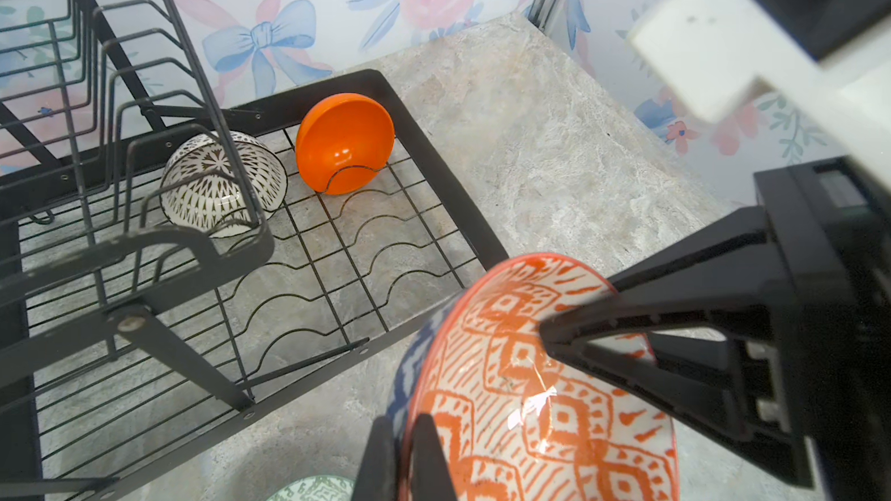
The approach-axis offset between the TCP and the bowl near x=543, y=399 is four centimetres.
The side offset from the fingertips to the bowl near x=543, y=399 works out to six centimetres to the right.
